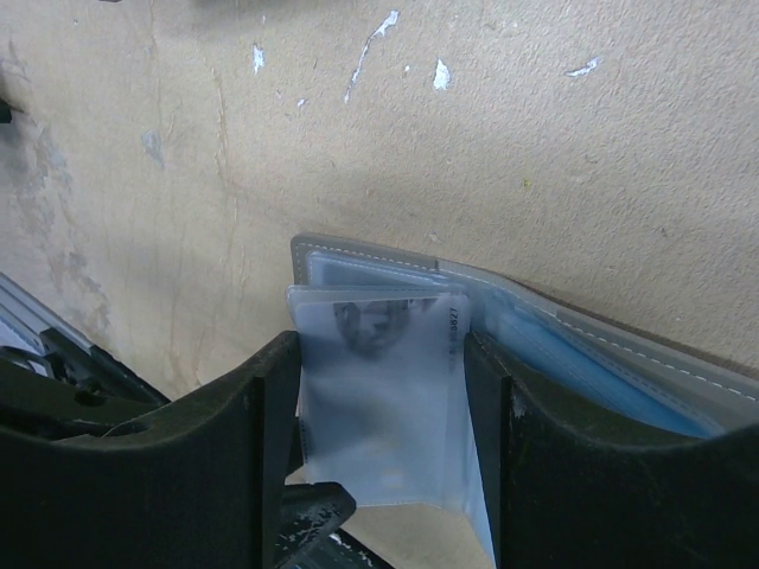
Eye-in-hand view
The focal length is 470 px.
From the fingertips, the nearer of the card holder at pixel 356,255 and the credit card at pixel 386,314 is the credit card.
